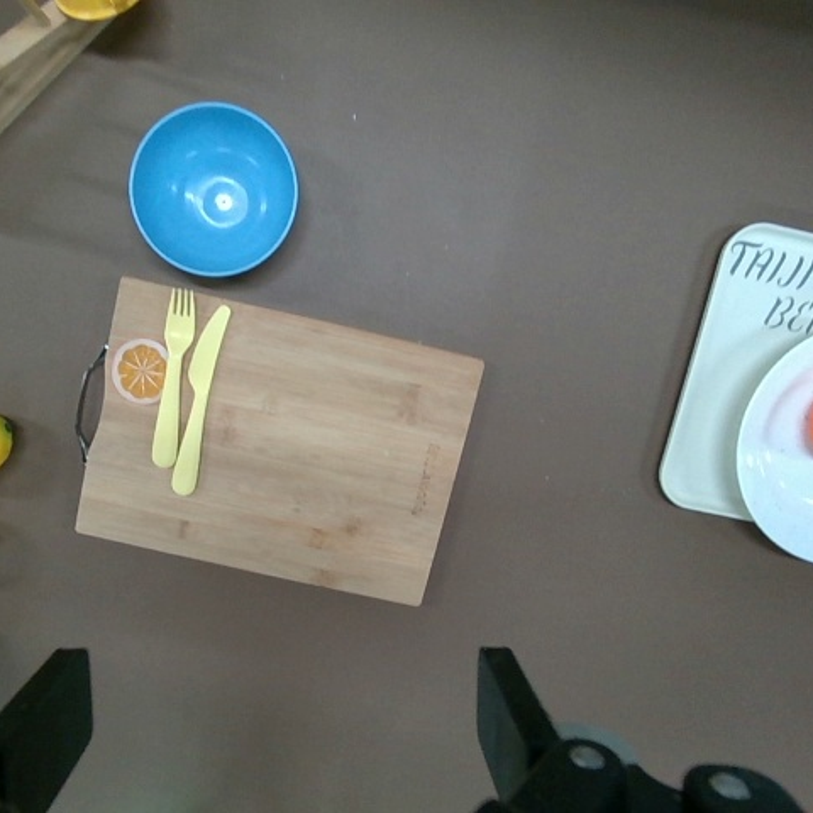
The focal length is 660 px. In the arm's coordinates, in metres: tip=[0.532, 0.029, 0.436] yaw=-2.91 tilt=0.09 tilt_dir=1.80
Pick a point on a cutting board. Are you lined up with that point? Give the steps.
Cutting board: at (334, 424)
Where the gripper would land: (315, 400)
Gap right in the picture ≈ 0.017 m
Gap up in the picture ≈ -0.021 m
Picture right, in the arm's axes = (cos(yaw), sin(yaw)) = (cos(-2.91), sin(-2.91)) = (-0.973, -0.230)
Picture up, in the arm's axes = (-sin(yaw), cos(yaw)) = (0.230, -0.973)
Move = gap right × picture right + gap up × picture up = 0.017 × (-0.973, -0.230) + (-0.021) × (0.230, -0.973) = (-0.021, 0.017) m
Goal = tip + move = (0.532, 0.029) + (-0.021, 0.017) = (0.511, 0.046) m
Distance to move = √((-0.021)² + 0.017²) = 0.027 m
Lined up (within 0.02 m)? 0.027 ≥ 0.02, so no
